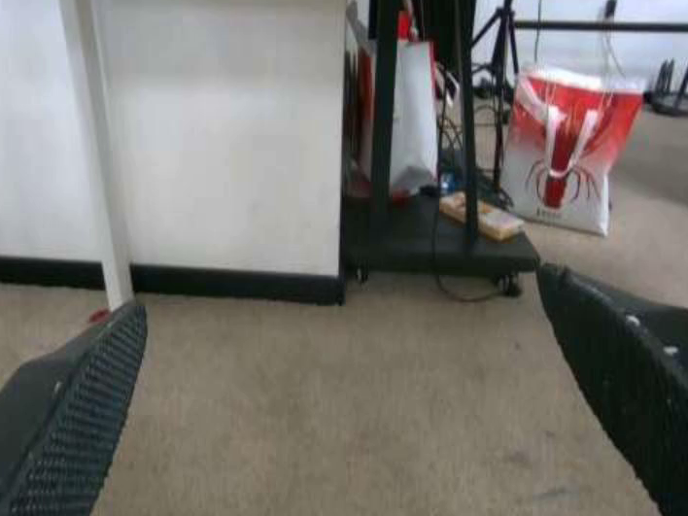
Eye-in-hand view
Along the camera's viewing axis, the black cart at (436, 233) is 42.3 inches out.
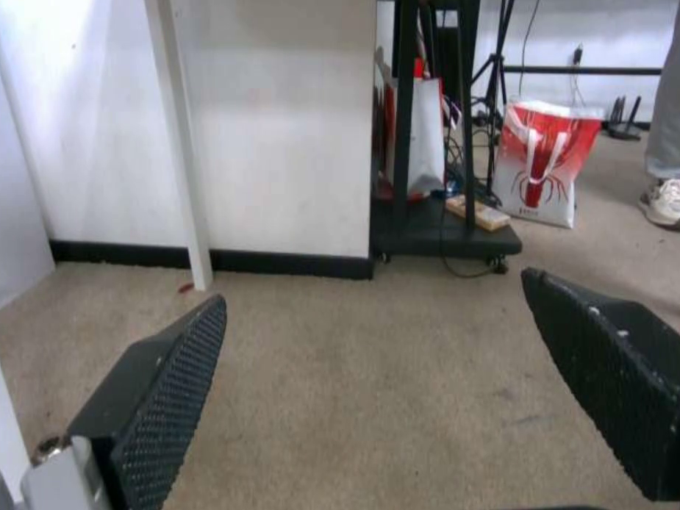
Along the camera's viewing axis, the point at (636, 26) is 98.0 inches out.
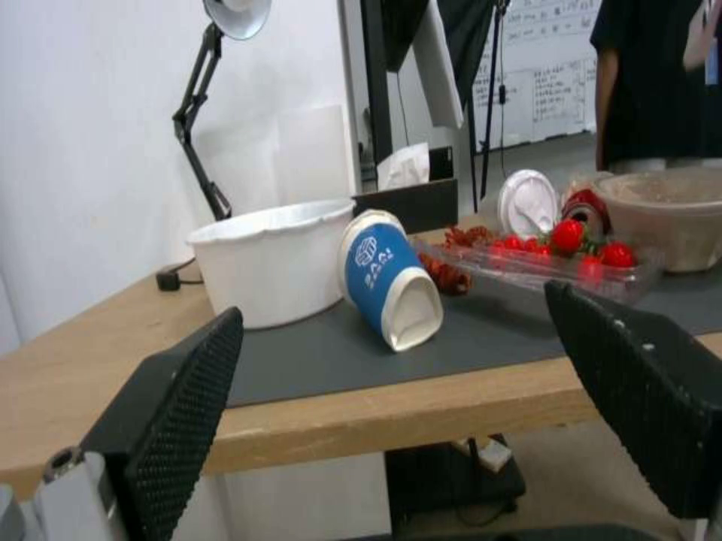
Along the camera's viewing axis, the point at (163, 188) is 34.3 inches out.
